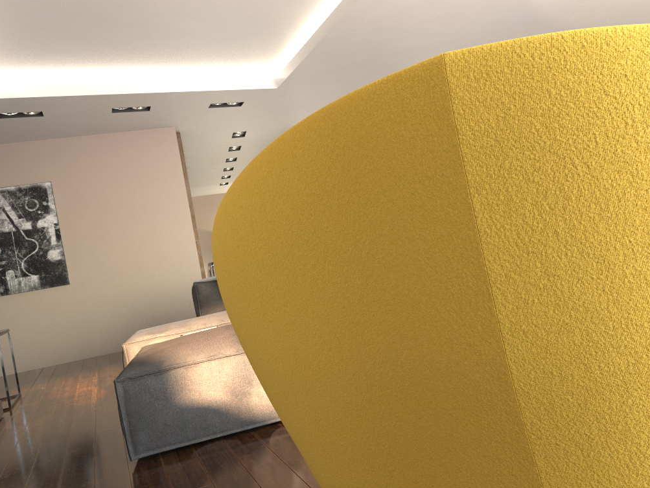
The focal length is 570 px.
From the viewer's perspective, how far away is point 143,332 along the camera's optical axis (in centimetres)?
418

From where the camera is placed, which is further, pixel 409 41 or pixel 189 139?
pixel 189 139

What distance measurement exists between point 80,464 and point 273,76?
447 cm

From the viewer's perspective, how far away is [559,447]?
79cm

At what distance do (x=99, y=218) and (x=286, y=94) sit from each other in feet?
8.50

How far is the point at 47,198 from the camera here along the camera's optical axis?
265 inches

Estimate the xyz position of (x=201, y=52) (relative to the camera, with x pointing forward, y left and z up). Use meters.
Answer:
(5.26, 1.09, 1.72)

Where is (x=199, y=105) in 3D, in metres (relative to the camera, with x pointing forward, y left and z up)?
(6.31, 1.33, 1.48)

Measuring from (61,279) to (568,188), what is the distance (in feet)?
22.5

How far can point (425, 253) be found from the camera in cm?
79

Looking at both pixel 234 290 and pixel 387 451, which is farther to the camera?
pixel 234 290

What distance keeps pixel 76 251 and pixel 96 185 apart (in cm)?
78

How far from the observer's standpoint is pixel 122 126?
6694mm

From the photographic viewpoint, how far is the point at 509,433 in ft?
2.69

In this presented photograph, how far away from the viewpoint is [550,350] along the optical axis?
0.75 m

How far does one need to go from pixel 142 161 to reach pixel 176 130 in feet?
1.99

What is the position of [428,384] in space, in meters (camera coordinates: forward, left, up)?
(0.86, -0.16, -0.21)

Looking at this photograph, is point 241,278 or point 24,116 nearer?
point 241,278

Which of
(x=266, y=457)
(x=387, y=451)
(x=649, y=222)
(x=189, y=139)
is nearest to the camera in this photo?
(x=649, y=222)

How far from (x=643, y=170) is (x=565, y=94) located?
13cm

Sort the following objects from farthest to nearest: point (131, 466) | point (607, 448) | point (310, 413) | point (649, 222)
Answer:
point (131, 466) > point (310, 413) > point (607, 448) > point (649, 222)

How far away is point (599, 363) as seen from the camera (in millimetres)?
731

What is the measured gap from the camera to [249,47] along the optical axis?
5.30m
